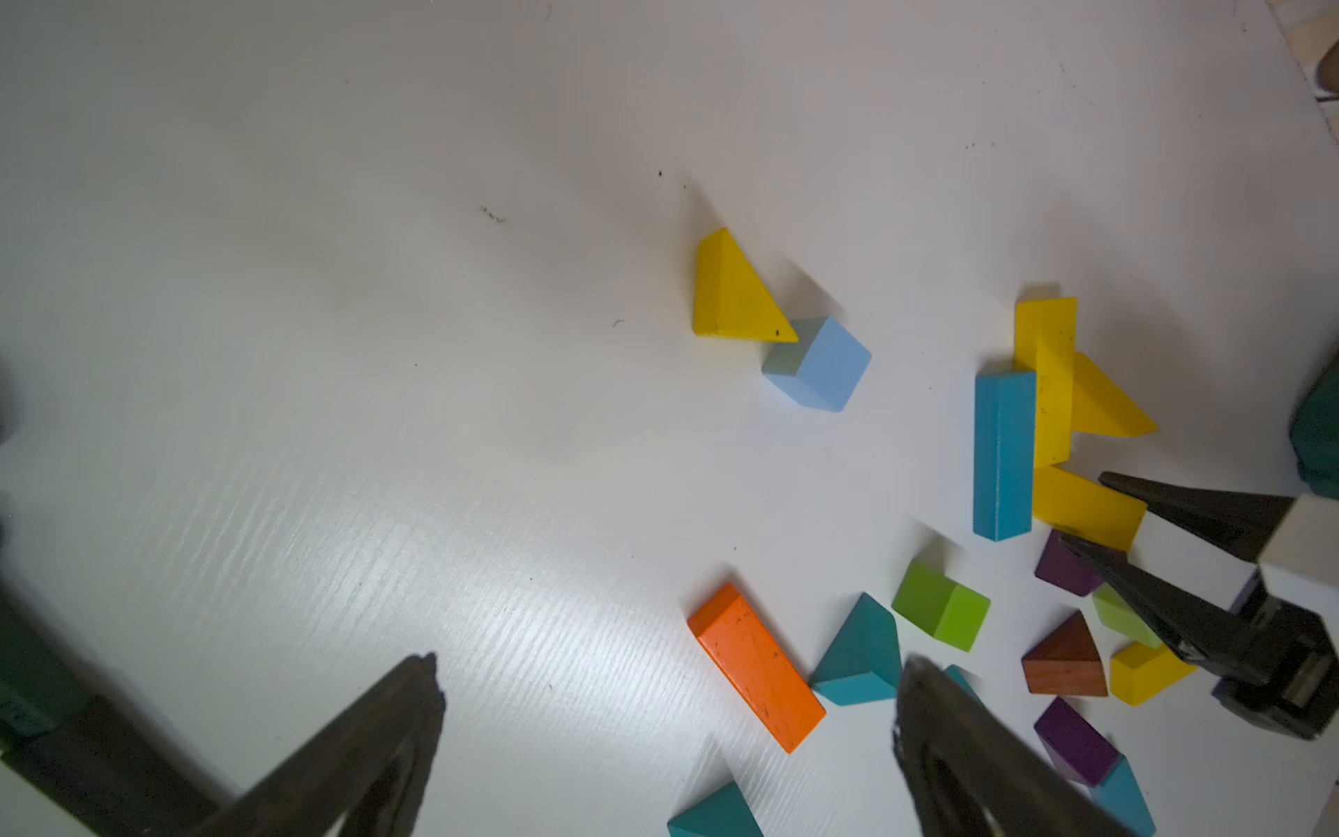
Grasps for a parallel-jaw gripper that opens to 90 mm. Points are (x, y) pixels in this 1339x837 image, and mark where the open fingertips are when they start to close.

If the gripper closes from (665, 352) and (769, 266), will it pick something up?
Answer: Yes

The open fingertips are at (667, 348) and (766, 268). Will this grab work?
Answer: Yes

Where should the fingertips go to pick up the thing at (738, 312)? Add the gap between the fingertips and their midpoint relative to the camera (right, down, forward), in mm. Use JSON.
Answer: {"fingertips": [[667, 350], [767, 269]], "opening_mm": 59, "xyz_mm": [23, -45, 209]}

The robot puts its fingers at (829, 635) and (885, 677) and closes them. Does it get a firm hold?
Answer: Yes

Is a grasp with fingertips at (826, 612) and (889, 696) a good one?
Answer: Yes

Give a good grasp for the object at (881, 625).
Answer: [[805, 643], [909, 665]]

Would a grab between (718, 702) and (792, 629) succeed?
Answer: Yes

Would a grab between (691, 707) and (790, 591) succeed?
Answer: Yes

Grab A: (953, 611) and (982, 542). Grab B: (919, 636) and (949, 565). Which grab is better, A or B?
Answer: B

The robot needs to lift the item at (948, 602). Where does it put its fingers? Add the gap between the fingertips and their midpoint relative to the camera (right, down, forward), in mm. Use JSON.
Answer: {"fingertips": [[893, 640], [960, 557]], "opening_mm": 60, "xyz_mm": [149, 98, 268]}

